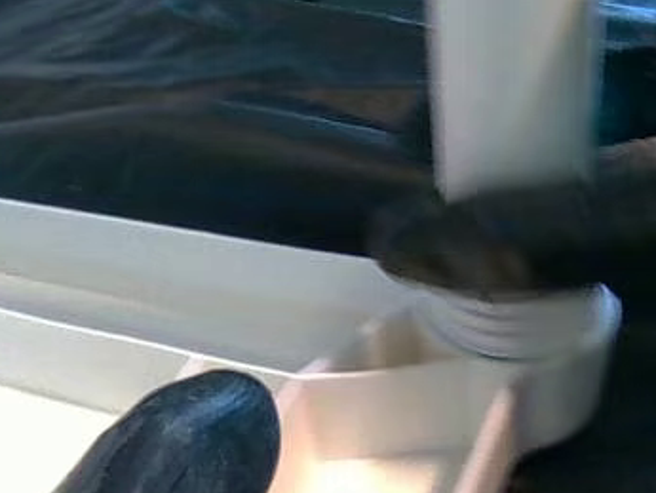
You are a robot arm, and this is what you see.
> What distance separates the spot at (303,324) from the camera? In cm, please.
23.2 centimetres
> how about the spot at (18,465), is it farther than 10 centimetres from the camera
Yes
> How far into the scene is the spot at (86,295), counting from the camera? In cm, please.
27.2 centimetres
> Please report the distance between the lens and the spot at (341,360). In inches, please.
7.7 inches
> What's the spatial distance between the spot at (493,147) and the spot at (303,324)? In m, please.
0.099 metres
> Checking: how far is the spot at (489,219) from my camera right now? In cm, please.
15.0 centimetres
